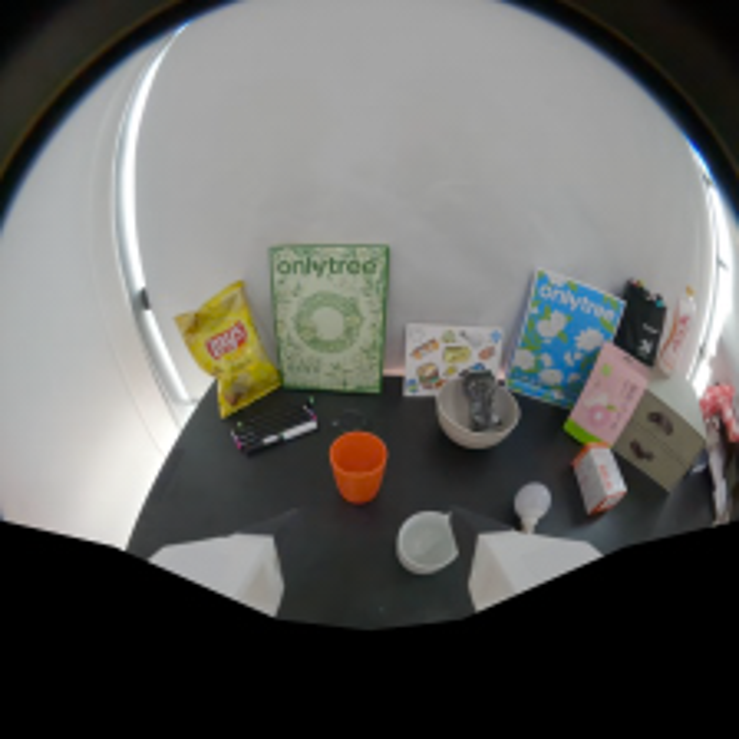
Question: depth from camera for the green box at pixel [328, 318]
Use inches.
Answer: ~20 in

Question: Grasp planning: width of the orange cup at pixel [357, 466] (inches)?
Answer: ~3 in

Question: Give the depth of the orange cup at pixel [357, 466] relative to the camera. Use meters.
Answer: ~0.41 m

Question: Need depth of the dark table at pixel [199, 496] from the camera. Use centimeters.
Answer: ~37 cm

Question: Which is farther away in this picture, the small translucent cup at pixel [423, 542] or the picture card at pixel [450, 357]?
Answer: the picture card

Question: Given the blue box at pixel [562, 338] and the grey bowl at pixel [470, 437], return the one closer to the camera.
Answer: the grey bowl

